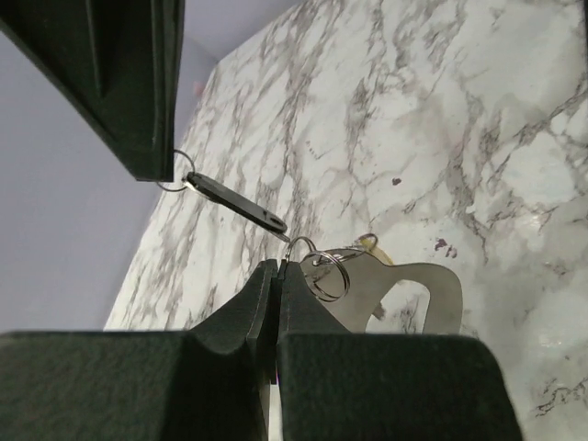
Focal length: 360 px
(1) Using depth, how far is the spot at pixel x=51, y=18 from the spot at pixel x=263, y=253?
[1] 12.3 in [2] 22.0 in
Solution: [1] 12.3 in
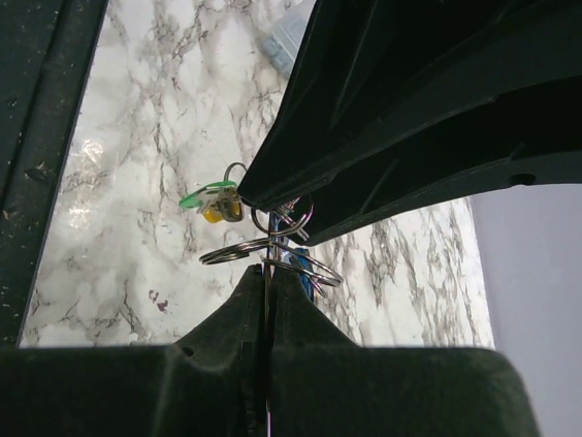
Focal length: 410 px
(2) Using depth, how far is the spot at pixel x=152, y=127 from the spot at pixel x=123, y=237?
[1] 1.6 in [2] 0.9 in [3] 2.6 in [4] 4.3 in
Solution: [4] 4.3 in
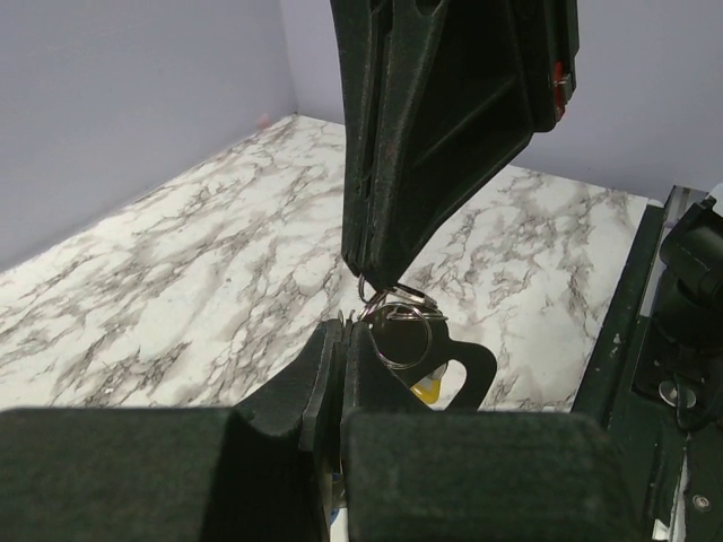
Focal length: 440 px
(3) Using depth, how far is the spot at pixel x=150, y=306 from the spot at pixel x=606, y=309?
[1] 21.2 in [2] 9.9 in
Solution: [1] 21.2 in
